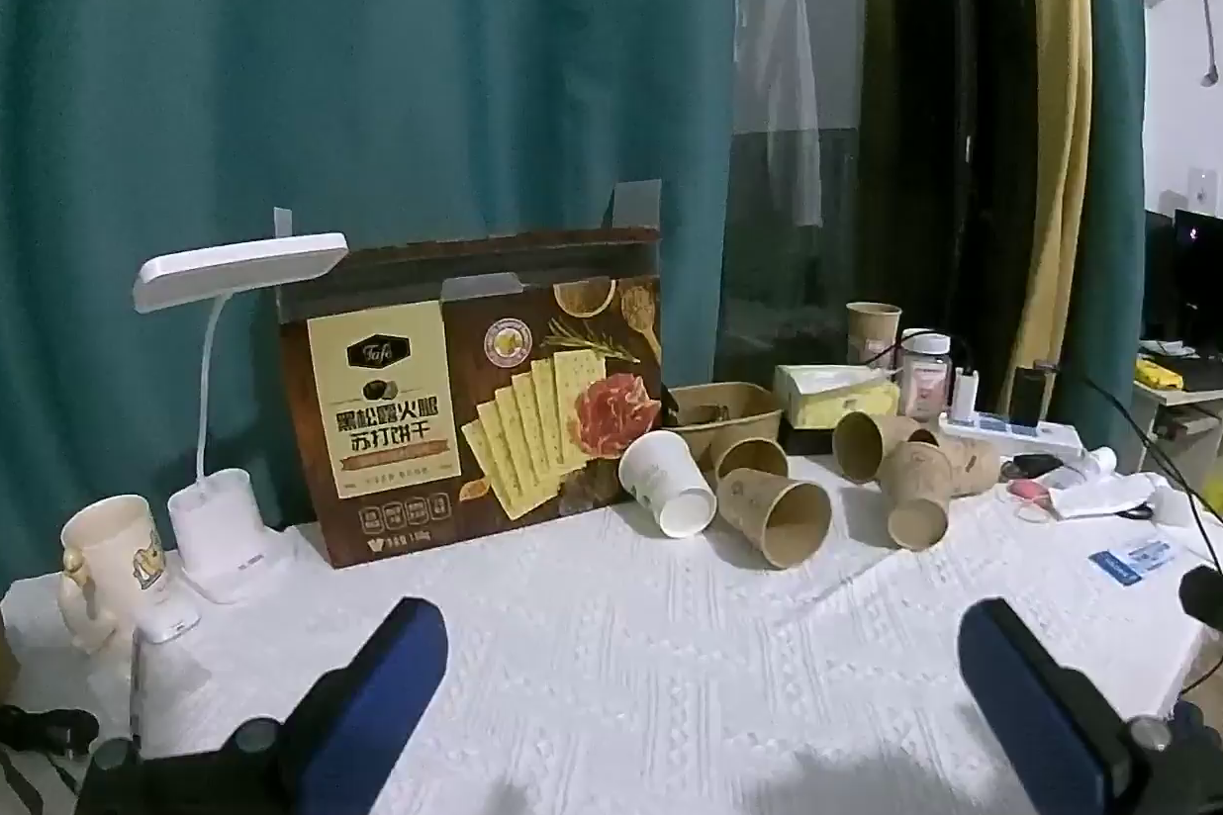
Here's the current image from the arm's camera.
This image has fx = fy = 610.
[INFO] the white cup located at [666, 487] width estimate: 6.0 centimetres
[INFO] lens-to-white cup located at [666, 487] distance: 51.8 centimetres
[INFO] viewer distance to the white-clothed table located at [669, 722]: 33.3 centimetres
